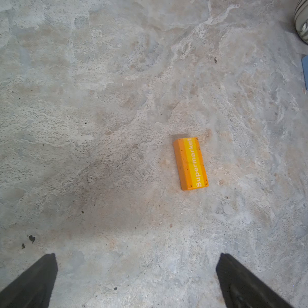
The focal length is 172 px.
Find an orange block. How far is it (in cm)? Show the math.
Pixel: (190, 163)
Endpoints: (177, 166), (203, 160)
Size in the image = sqrt((203 - 177)^2 + (166 - 160)^2) = 27 px
Physical size: about 3.1 cm
Distance from the camera = focal length * physical size / size in the image = 172 * 3.1 / 27 = 19.7 cm
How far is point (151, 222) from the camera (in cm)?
19.3
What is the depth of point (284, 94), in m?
0.286
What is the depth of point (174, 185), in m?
0.208
